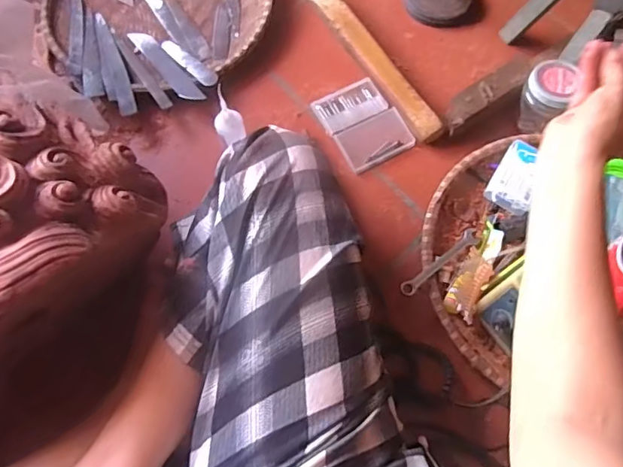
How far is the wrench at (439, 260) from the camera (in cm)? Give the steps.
Opposite edges: (402, 294), (477, 231)
True span parallel to the image plane ≈ 11.8 cm
Span in pixels = √((477 - 402)² + (294 - 231)²) = 98 px
Focal length ≈ 520 px
Depth = focal length × true span / span in pixels = 520 × 11.8 / 98 = 62.6 cm
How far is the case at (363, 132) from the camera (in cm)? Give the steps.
Opposite edges: (339, 89), (387, 161)
True span parallel to the image plane ≈ 12.0 cm
Span in pixels = √((387 - 339)² + (161 - 89)²) = 87 px
Depth = focal length × true span / span in pixels = 520 × 12.0 / 87 = 71.7 cm
